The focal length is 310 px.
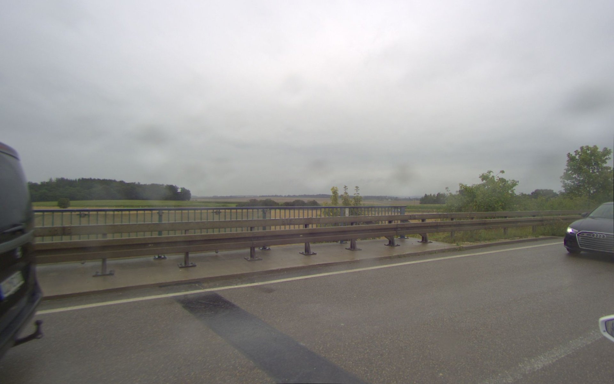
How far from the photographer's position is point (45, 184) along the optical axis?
179 cm

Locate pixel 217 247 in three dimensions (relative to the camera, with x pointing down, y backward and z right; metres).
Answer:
(0.96, -5.98, -1.74)

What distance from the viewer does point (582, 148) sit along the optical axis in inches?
928

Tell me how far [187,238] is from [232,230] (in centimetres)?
145

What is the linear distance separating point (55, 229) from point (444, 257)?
7.37 metres

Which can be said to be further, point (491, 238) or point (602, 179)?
point (602, 179)

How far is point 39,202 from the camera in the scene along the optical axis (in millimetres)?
1790

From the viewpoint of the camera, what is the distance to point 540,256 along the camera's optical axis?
803 cm

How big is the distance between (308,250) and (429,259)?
9.04 ft

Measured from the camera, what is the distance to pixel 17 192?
5.74ft

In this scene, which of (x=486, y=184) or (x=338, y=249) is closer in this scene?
(x=338, y=249)

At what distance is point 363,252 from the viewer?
7355 millimetres

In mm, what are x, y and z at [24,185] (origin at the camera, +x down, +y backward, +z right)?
(-49, -1818, -1645)

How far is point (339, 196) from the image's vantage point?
1421 cm

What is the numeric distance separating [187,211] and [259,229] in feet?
5.39

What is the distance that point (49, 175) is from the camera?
194 cm

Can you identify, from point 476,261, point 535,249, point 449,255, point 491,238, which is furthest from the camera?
point 491,238

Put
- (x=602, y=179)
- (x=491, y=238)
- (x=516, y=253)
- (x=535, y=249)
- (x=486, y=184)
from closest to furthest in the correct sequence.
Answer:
(x=516, y=253), (x=535, y=249), (x=491, y=238), (x=486, y=184), (x=602, y=179)

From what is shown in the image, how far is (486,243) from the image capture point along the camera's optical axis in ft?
30.9

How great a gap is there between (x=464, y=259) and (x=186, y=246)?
237 inches

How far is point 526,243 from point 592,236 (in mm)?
1919

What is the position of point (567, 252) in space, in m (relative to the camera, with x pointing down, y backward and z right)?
(1.51, -8.63, 7.07)

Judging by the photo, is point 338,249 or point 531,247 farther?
point 531,247
